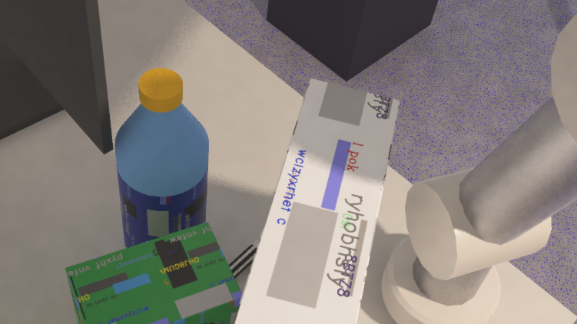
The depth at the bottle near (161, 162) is 54.8 centimetres.
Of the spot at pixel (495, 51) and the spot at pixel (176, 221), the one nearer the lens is the spot at pixel (176, 221).
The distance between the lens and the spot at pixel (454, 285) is 61.6 centimetres.
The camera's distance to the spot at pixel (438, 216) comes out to 56.0 centimetres.
